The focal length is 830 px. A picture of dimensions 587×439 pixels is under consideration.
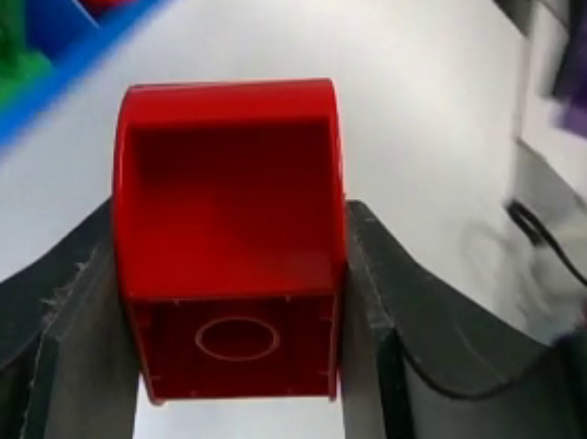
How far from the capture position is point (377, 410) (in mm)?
87

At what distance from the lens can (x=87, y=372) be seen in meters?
0.098

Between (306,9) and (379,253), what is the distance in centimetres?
48.3

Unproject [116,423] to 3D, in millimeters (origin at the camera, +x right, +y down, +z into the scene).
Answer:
(-25, 28, 118)

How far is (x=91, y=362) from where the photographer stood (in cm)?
10.1

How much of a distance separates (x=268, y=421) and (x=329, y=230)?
34.5 cm

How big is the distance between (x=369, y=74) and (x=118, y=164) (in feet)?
1.637

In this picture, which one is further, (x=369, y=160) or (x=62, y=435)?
(x=369, y=160)

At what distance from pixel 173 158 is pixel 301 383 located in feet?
0.148

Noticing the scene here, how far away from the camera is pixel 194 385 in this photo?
14.3 centimetres

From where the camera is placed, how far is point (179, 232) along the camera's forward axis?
0.405 ft

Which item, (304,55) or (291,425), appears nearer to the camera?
(291,425)

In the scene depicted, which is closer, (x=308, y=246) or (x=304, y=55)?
(x=308, y=246)

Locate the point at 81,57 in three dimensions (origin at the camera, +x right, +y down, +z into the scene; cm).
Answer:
(-8.5, -6.5, 32.2)

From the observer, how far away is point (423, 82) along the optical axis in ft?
2.129

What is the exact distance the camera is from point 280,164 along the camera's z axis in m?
0.125

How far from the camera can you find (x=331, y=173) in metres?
0.125

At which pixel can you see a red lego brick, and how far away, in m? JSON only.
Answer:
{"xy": [230, 238], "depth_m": 0.123}
